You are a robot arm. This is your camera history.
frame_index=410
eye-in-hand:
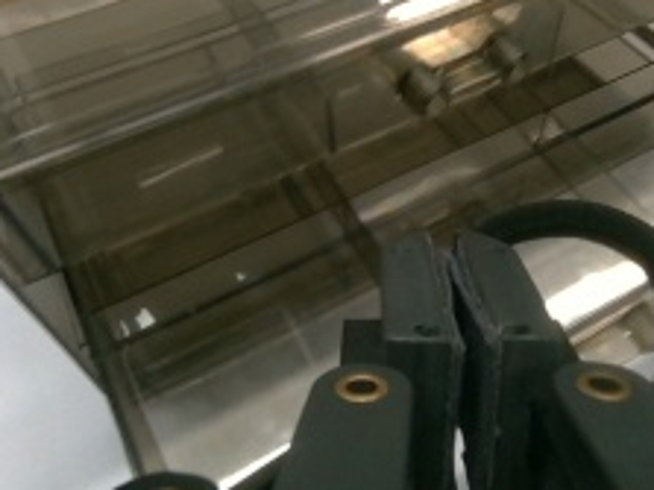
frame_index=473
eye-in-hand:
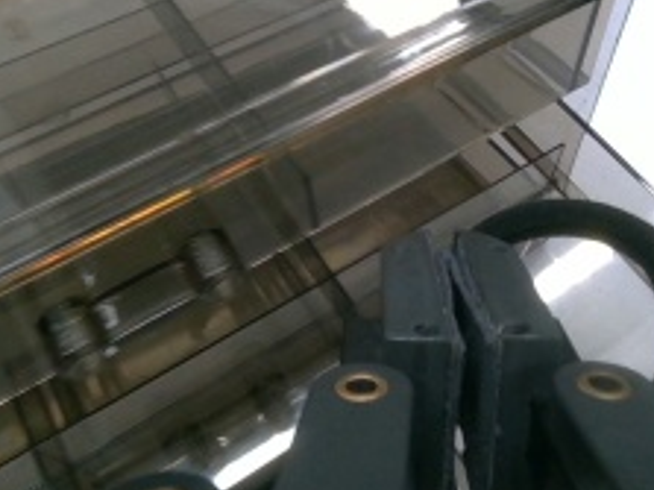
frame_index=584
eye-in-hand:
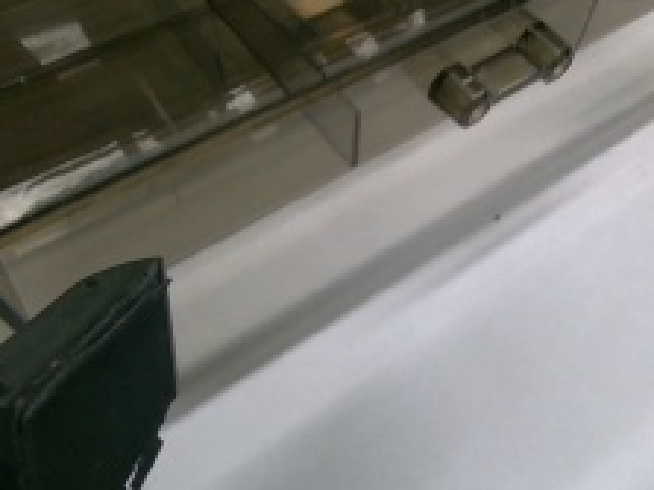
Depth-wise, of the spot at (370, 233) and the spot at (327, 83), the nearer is the spot at (327, 83).
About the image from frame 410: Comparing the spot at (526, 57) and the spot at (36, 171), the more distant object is the spot at (526, 57).
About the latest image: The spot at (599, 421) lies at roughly 143 millimeters from the camera.
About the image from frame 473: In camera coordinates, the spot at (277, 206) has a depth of 121 millimeters.
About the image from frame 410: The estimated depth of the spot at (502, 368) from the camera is 74 millimeters.
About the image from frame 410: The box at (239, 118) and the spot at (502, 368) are 90 millimeters apart.
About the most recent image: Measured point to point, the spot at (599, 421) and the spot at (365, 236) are 75 millimeters apart.
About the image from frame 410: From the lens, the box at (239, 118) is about 143 millimeters away.
